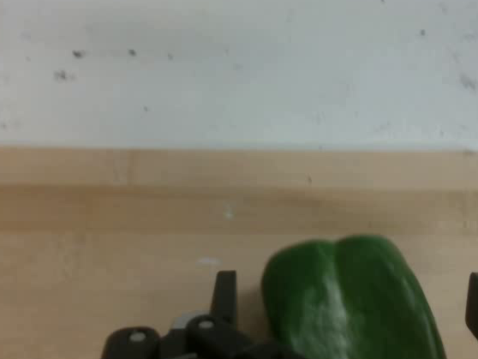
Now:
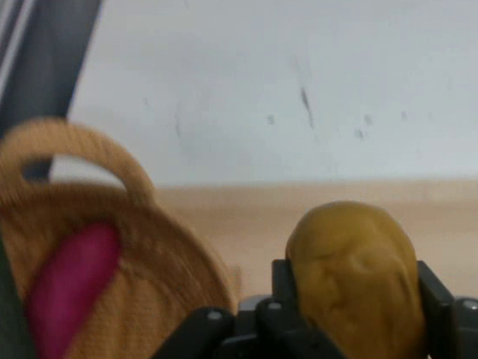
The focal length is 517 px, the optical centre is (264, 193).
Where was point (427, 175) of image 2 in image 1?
[143, 147]
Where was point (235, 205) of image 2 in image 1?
out of view
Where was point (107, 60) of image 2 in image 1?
out of view
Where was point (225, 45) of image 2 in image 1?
out of view
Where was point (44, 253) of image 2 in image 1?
out of view
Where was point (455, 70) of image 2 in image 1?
[209, 0]
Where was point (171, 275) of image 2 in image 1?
out of view
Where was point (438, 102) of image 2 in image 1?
[178, 42]
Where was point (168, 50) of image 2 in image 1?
out of view
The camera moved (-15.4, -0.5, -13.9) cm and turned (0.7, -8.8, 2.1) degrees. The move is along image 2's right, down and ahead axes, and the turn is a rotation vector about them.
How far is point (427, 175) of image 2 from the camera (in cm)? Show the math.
Match in image 1: (143, 147)
Lens distortion: small
With the camera's turn undone = (143, 147) rotated by (-0.7, 8.8, -2.1) degrees = (223, 157)
Parallax in x = 223 − 427 = -204 px
Pixels from centre = 223 − 264 = -41 px
Depth = (focal length × move right − pixels from centre × move ahead) ÷ parallax = (517 × (-15.4) − (-41) × (-13.9)) ÷ (-204) = (-7961.8 − 569.9) ÷ (-204) = -8531.7 ÷ (-204) = 41.8 cm
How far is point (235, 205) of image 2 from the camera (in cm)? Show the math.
Match in image 1: out of view, so can't triangulate
Depth by eye ≈ 42.7 cm
